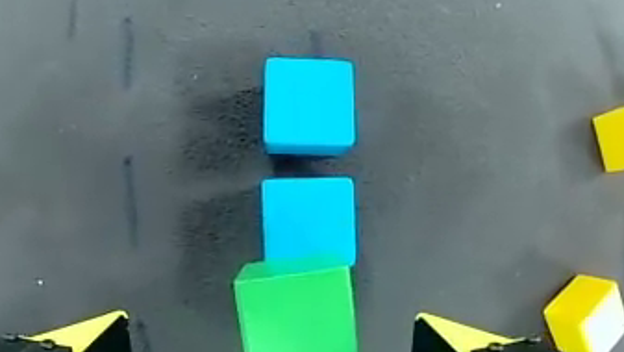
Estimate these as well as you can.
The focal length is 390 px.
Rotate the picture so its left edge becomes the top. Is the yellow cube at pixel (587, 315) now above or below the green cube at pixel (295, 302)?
Below
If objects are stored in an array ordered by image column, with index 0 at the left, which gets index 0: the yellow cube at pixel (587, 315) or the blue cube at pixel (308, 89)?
The blue cube
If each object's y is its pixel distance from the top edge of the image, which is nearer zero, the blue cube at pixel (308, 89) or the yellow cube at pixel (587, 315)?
The blue cube
